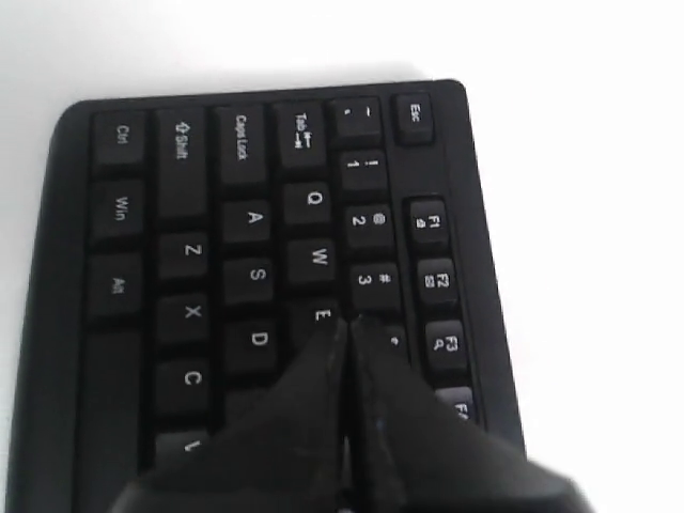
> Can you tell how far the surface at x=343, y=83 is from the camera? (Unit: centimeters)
The surface at x=343, y=83 sits about 19.4 cm away.
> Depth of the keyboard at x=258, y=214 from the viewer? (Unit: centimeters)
16.1 cm from the camera.
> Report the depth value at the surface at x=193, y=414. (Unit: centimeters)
Depth: 14.6 cm.
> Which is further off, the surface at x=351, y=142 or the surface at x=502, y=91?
Farther: the surface at x=502, y=91
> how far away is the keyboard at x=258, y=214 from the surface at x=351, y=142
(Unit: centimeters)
About 3.8 cm, straight-line.
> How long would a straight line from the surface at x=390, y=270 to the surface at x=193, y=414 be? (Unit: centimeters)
Approximately 6.9 cm.
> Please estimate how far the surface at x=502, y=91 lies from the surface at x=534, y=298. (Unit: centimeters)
~7.7 cm
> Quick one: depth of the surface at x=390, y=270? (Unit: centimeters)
That's 15.9 cm.
